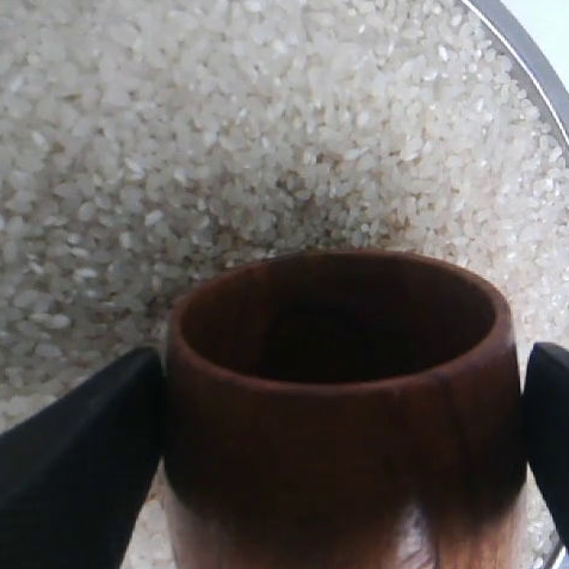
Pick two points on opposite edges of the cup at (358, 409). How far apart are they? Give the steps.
Actual size ~ 6.0 cm
Edges: (167, 409), (520, 409)
Apparent size = 520 - 167 = 353 px
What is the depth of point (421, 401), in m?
0.09
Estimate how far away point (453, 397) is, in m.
0.09
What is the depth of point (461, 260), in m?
0.16
